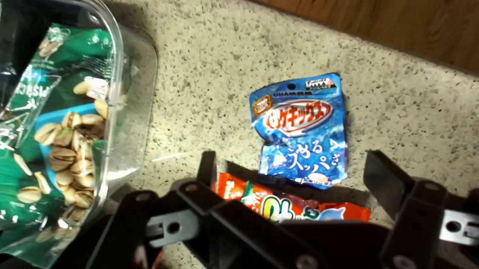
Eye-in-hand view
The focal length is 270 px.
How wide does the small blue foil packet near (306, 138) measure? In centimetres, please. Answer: 7.0 centimetres
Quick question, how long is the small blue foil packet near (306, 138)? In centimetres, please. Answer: 10.0 centimetres
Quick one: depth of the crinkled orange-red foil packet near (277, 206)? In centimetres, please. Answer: 25.2 centimetres
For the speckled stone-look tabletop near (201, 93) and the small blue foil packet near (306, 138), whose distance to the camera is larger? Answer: The speckled stone-look tabletop
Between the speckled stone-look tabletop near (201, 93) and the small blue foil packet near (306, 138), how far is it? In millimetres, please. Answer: 114 millimetres
